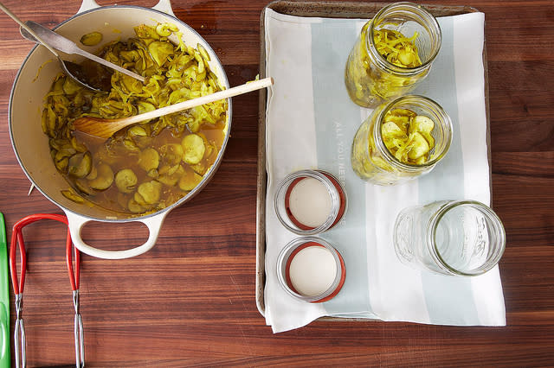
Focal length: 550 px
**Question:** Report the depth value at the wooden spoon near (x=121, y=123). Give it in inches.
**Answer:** Close to 27.8 inches.

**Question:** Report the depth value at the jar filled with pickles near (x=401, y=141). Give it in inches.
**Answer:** Close to 25.9 inches.

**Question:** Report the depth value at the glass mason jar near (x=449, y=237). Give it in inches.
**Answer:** Close to 27.6 inches.

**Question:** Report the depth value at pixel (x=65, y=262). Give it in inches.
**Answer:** Close to 29.9 inches.

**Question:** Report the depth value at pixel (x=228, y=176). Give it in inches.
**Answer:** Close to 29.9 inches.

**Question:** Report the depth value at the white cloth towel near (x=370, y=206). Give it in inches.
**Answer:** Close to 28.3 inches.

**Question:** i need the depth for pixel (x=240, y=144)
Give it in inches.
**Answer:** Estimated at 29.8 inches.

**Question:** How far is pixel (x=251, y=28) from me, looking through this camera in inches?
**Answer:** Somewhere near 30.1 inches.

